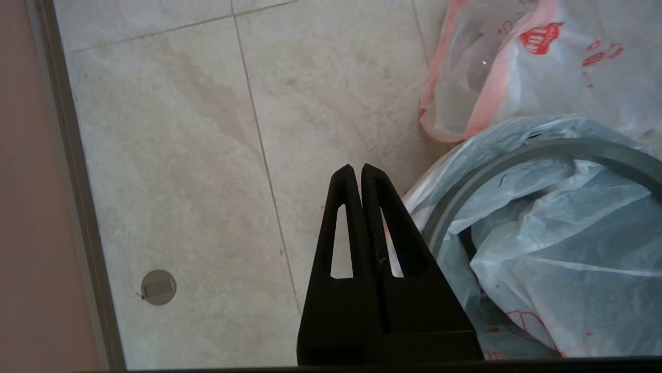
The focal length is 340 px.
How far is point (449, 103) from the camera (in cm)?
51.6
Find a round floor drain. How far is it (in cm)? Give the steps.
Position in the image: (158, 287)
Edges: (140, 287), (176, 287)
Size in pixels = 176 - 140 = 36 px
Physical size ~ 6.4 cm
Depth = focal length * physical size / size in pixels = 340 * 6.4 / 36 = 60.4 cm
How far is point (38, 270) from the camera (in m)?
0.48
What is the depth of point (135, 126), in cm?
59.4
